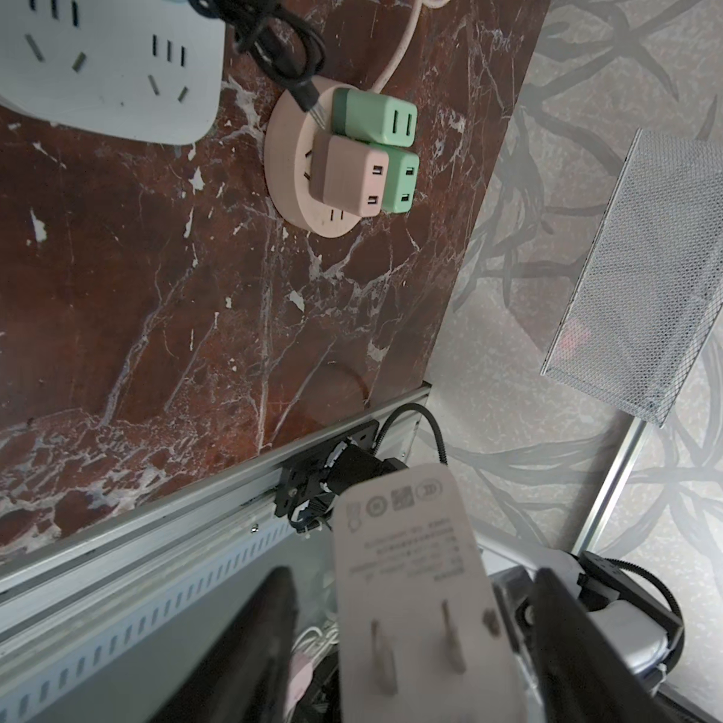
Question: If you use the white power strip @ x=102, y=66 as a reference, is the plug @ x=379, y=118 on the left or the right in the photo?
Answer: Right

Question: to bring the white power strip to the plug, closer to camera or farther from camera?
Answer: Farther

